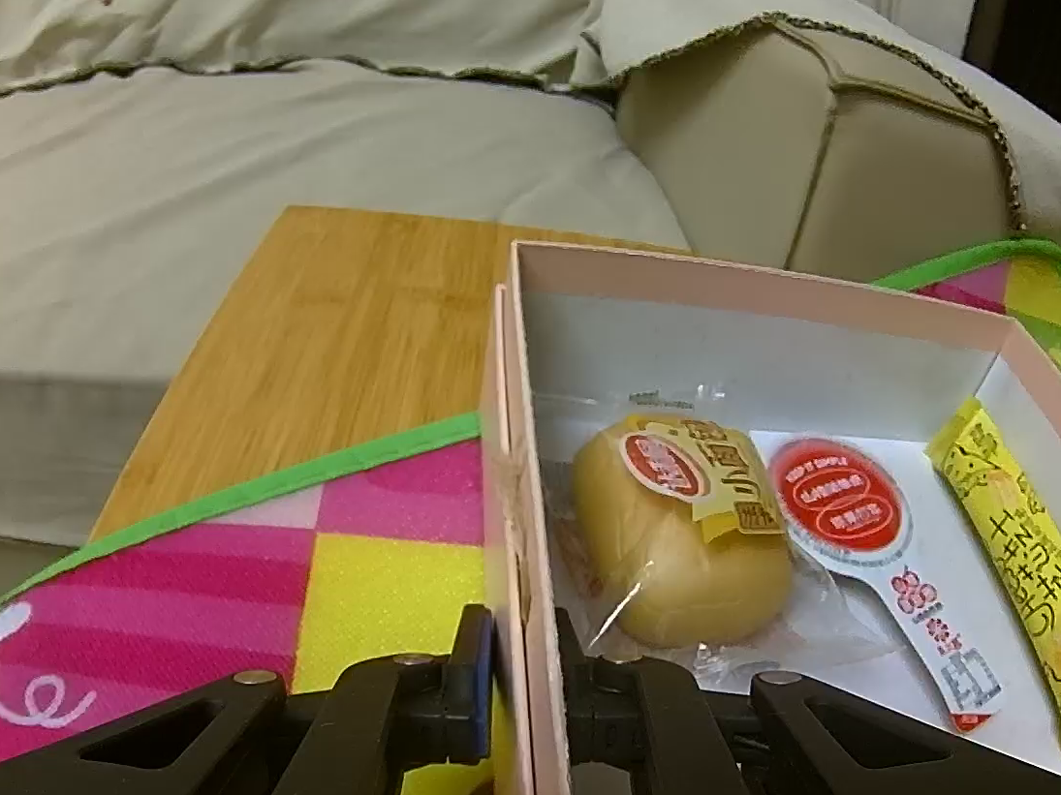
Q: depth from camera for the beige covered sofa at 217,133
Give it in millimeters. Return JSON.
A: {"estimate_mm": 578}
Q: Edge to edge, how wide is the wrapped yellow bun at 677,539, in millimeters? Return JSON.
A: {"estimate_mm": 49}
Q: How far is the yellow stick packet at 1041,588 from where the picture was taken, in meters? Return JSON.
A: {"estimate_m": 0.18}
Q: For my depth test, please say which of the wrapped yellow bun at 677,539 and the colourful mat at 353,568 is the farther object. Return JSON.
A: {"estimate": "colourful mat"}
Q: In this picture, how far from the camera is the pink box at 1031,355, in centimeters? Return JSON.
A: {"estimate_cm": 20}
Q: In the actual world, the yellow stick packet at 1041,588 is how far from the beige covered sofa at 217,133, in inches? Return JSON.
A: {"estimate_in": 27}
